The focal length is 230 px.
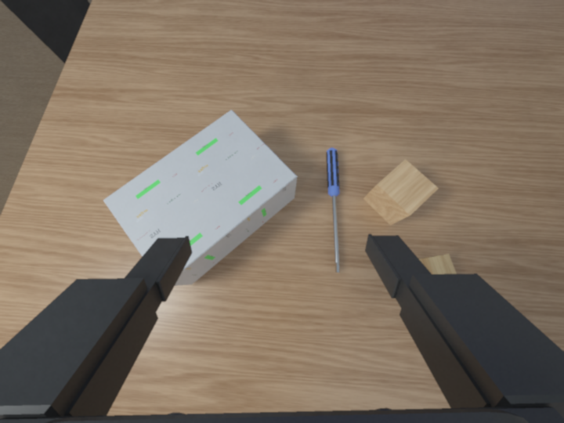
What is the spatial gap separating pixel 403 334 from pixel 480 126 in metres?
0.269

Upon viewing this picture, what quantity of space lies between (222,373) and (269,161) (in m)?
0.202

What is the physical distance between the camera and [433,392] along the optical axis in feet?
0.688

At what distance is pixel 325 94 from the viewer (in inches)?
11.95

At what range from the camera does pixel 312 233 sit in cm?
25.2

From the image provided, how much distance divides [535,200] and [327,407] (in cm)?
31.6

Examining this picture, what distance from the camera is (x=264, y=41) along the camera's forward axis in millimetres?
331

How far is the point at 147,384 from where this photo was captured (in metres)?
0.214

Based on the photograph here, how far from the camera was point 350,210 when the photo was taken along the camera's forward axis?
0.849ft

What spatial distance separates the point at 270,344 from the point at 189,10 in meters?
0.471

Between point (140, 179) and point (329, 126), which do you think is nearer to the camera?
point (140, 179)

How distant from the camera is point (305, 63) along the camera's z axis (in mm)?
319

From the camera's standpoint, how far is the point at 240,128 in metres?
0.221

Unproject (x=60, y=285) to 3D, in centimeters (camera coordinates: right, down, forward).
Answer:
(-23.1, 7.7, 23.9)

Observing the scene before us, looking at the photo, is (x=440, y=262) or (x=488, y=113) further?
(x=488, y=113)

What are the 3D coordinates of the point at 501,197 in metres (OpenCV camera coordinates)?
(0.250, -0.017, 0.261)
